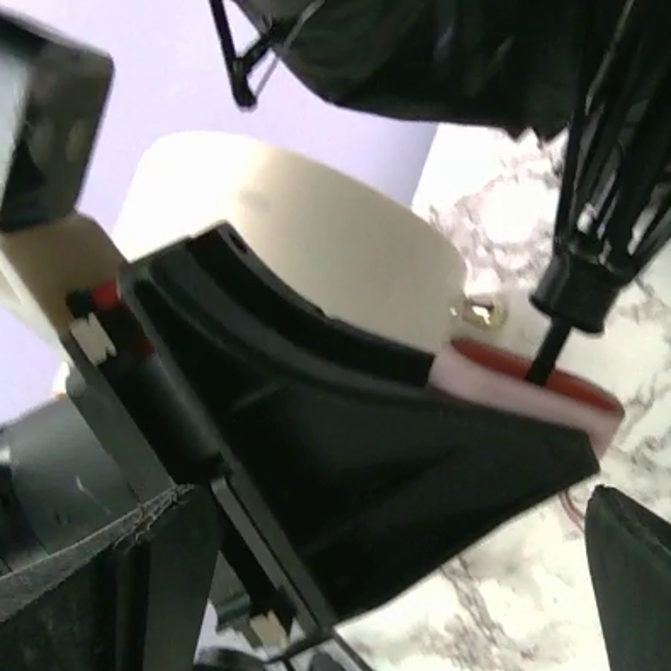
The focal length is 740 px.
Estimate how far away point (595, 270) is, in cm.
18.8
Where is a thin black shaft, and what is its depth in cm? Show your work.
Location: (556, 335)
Endpoints: (535, 382), (563, 322)
Span in pixels = √((563 - 535)² + (382 - 322)²) = 66 px
True span ≈ 1.8 cm
Distance from the camera = focal length · true span / span in pixels = 740 · 1.8 / 66 = 20.2 cm
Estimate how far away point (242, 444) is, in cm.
17.1
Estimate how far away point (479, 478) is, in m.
0.188
